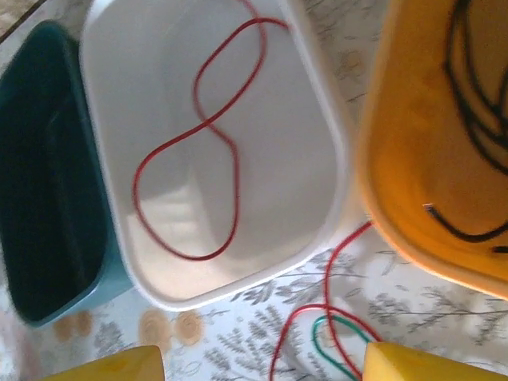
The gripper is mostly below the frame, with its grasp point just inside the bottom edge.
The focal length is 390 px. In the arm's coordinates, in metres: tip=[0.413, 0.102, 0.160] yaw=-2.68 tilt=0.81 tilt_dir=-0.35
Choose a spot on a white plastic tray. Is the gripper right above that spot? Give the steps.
White plastic tray: at (154, 27)
Going straight down, the gripper lands at: (418, 304)
Offset right in the image ≈ -0.186 m
Offset up in the image ≈ 0.216 m
Image right, in the arm's axes = (cos(yaw), sin(yaw)) = (cos(-2.68), sin(-2.68)) = (-0.895, -0.445)
Image up, in the arm's axes = (-sin(yaw), cos(yaw)) = (0.445, -0.895)
Move = offset right · image right + offset up · image up = -0.186 · (-0.895, -0.445) + 0.216 · (0.445, -0.895) = (0.263, -0.111) m
New position = tip + move = (0.413, 0.102) + (0.263, -0.111) = (0.676, -0.009) m
Distance to move = √(0.263² + (-0.111)²) = 0.285 m
Lined up (within 0.02 m)? 0.285 ≥ 0.02, so no
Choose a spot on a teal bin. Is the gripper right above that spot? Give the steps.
Teal bin: at (61, 255)
Going straight down, the gripper lands at: (418, 304)
Offset right in the image ≈ -0.331 m
Offset up in the image ≈ 0.032 m
Image right, in the arm's axes = (cos(yaw), sin(yaw)) = (cos(-2.68), sin(-2.68)) = (-0.895, -0.445)
Image up, in the arm's axes = (-sin(yaw), cos(yaw)) = (0.445, -0.895)
Move = offset right · image right + offset up · image up = -0.331 · (-0.895, -0.445) + 0.032 · (0.445, -0.895) = (0.310, 0.119) m
New position = tip + move = (0.413, 0.102) + (0.310, 0.119) = (0.723, 0.221) m
Distance to move = √(0.310² + 0.119²) = 0.332 m
Lined up (within 0.02 m)? 0.332 ≥ 0.02, so no
